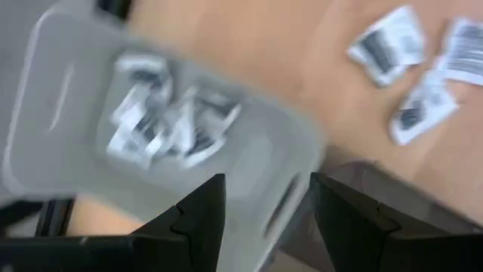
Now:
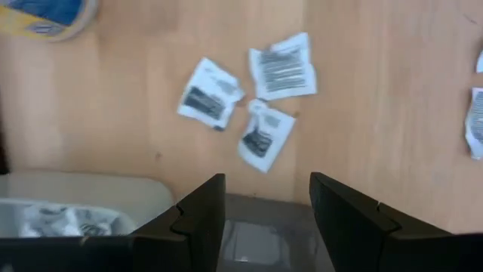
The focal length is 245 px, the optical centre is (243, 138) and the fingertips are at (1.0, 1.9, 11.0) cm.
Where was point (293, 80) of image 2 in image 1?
[480, 66]
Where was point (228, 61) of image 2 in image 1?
[426, 20]
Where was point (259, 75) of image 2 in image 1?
[451, 47]
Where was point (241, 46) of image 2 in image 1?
[448, 10]
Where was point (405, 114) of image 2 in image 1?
out of view
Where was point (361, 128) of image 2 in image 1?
out of view
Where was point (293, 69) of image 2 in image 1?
out of view
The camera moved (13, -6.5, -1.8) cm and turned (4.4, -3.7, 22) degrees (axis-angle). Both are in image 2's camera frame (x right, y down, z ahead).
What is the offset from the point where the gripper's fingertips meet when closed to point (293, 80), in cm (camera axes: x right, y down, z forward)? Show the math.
Same point in image 1: (480, 66)
Lens distortion: small
With the camera's turn undone = (480, 66) rotated by (-4.4, 3.7, -22) degrees = (460, -6)
Parallax in x = 460 - 293 = 167 px
Pixels from centre = 460 - 243 = 217 px
Depth = (focal length · move right - pixels from centre · move ahead) / parallax = (245 · 13 - 217 · (-1.8)) / 167 = (3185 - (-390.6)) / 167 = 3575.6 / 167 = 21.4 cm
Right of the camera = (x - centre x) · depth / focal length = (293 - 243) · 21.4 / 245 = 4.4 cm
Down from the camera = (y - centre y) · depth / focal length = (80 - 138) · 21.4 / 245 = -5.1 cm
From the fingertips = (right, down, depth) - fingertips = (4.4, -5.1, 21.4) - (1.0, 1.9, 11.0) = (3.4, -7.0, 10.4) cm
Is that point where the fingertips would close? no
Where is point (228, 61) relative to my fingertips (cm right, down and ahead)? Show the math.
Same point in image 1: (426, 20)
Lens distortion: small
With the camera's turn undone = (426, 20) rotated by (-4.4, 3.7, -22) degrees = (387, -24)
Parallax in x = 387 - 228 = 159 px
Pixels from centre = 387 - 243 = 144 px
Depth = (focal length · move right - pixels from centre · move ahead) / parallax = (245 · 13 - 144 · (-1.8)) / 159 = (3185 - (-259.2)) / 159 = 3444.2 / 159 = 21.7 cm
Right of the camera = (x - centre x) · depth / focal length = (228 - 243) · 21.7 / 245 = -1.3 cm
Down from the camera = (y - centre y) · depth / focal length = (61 - 138) · 21.7 / 245 = -6.8 cm
From the fingertips = (right, down, depth) - fingertips = (-1.3, -6.8, 21.7) - (1.0, 1.9, 11.0) = (-2.3, -8.7, 10.7) cm
Is that point where the fingertips would close? no
